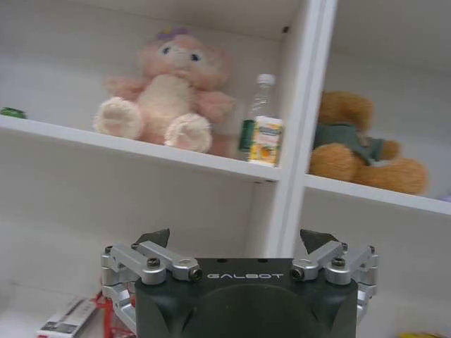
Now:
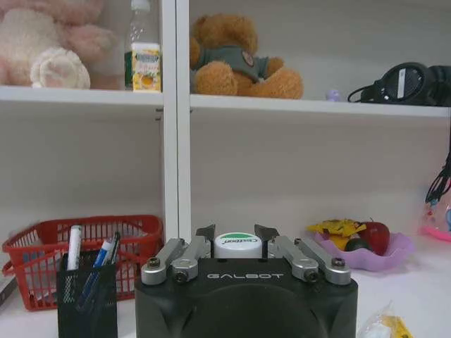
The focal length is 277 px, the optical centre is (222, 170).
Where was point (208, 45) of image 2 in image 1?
[321, 120]
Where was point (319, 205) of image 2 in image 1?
[418, 311]
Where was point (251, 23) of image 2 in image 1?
[370, 105]
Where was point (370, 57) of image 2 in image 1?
out of view
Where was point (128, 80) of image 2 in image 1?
[244, 146]
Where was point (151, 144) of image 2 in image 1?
[244, 203]
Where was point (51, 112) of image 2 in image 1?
[169, 163]
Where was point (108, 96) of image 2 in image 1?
[228, 164]
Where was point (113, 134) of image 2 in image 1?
[211, 187]
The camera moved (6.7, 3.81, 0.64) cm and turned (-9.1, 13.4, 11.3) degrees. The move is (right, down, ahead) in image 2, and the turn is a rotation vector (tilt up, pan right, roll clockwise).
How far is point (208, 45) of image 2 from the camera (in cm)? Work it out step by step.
Match in image 1: (321, 120)
Lens distortion: small
With the camera's turn undone = (321, 120) rotated by (9.1, -13.4, -11.3) degrees = (240, 64)
Disparity in x = 240 - 208 = 32 px
Pixels from centre = 240 - 222 = 18 px
Depth = (focal length · move right - pixels from centre · move ahead) / disparity = (277 · 6.7 - 18 · 0.64) / 32 = (1855.9 - 11.52) / 32 = 1844.38 / 32 = 57.6 cm
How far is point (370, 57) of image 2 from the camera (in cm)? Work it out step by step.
Match in image 1: out of view, so can't triangulate
Depth by eye ≈ 75.7 cm
